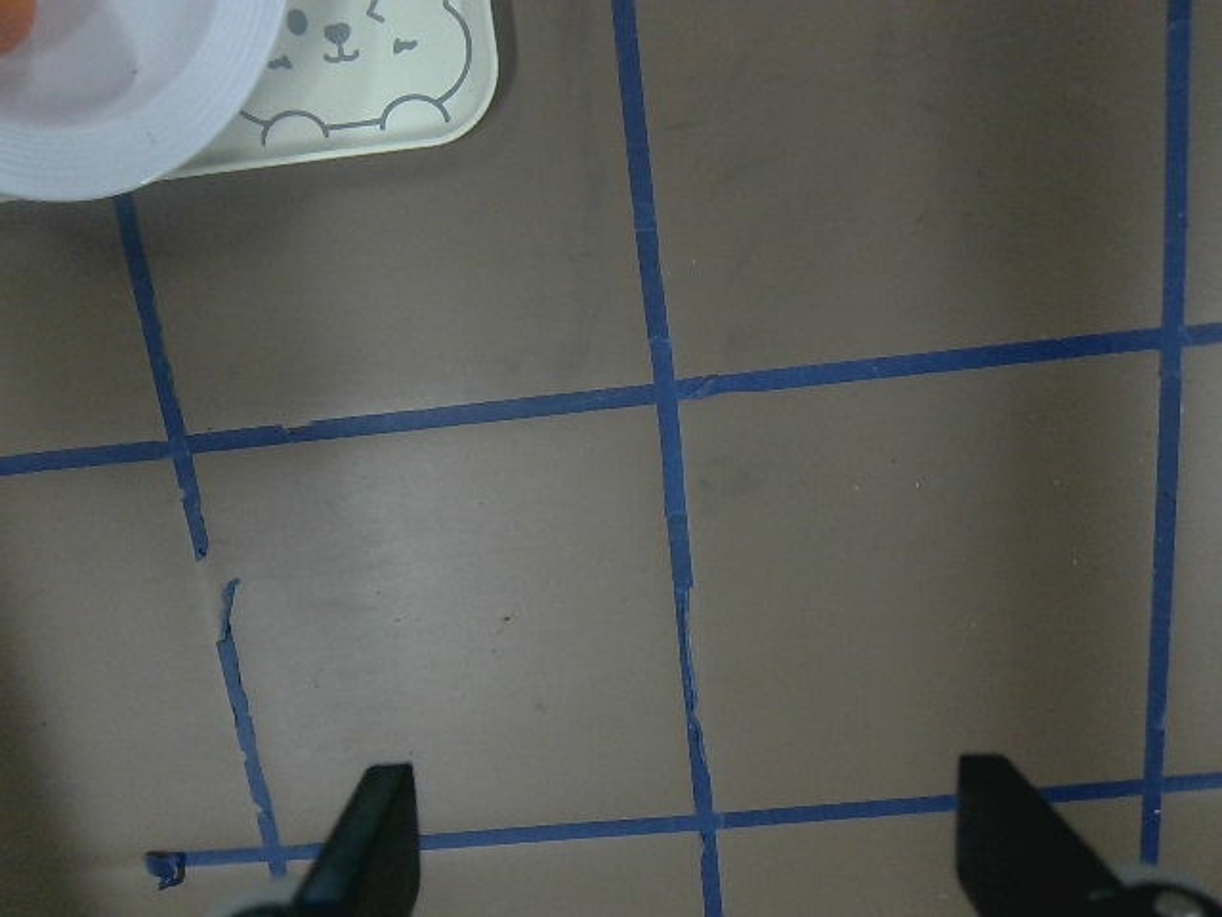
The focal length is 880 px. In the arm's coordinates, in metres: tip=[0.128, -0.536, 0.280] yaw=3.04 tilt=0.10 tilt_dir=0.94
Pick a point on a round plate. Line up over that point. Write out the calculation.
Round plate: pixel (121, 86)
Spot straight below the gripper: (671, 472)
Offset right in the image ≈ -0.248 m
Offset up in the image ≈ 0.183 m
Image right, in the arm's axes = (cos(yaw), sin(yaw)) = (cos(3.04), sin(3.04)) = (-0.995, 0.101)
Image up, in the arm's axes = (-sin(yaw), cos(yaw)) = (-0.101, -0.995)
Move = offset right · image right + offset up · image up = -0.248 · (-0.995, 0.101) + 0.183 · (-0.101, -0.995) = (0.228, -0.207) m
Goal = tip + move = (0.128, -0.536) + (0.228, -0.207) = (0.356, -0.743) m
Distance to move = √(0.228² + (-0.207)²) = 0.308 m
Already lined up (within 0.02 m)? 0.308 ≥ 0.02, so no
